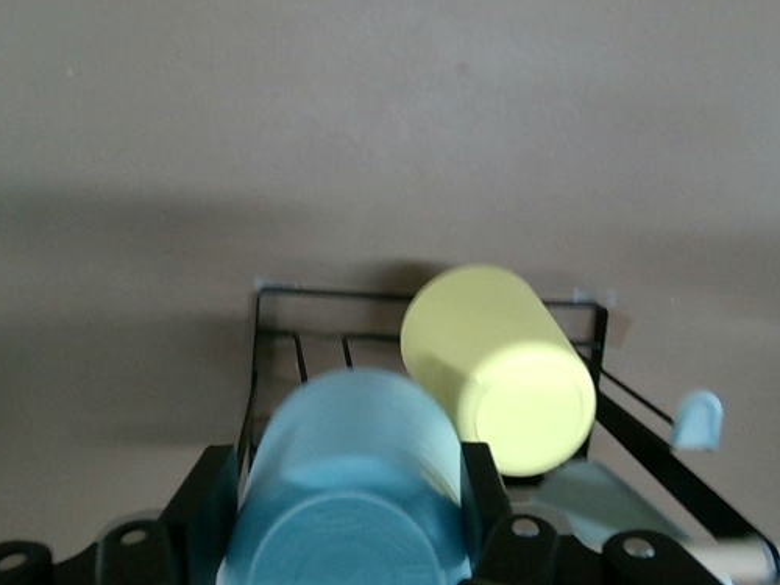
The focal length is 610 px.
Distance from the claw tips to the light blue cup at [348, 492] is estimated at 43 mm.
